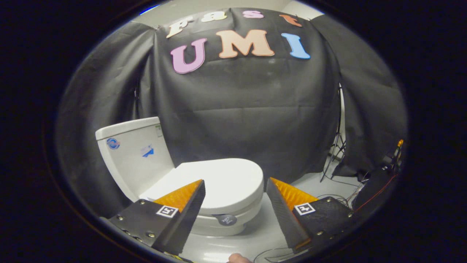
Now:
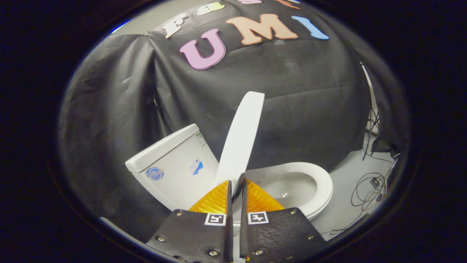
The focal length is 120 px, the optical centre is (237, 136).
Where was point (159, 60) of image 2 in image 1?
[152, 57]
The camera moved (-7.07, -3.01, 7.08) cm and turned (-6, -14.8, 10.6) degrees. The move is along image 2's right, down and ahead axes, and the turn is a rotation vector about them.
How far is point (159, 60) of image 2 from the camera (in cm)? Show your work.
Match in image 1: (152, 57)
Lens distortion: too large to triangulate
Estimated depth ≈ 44.4 cm
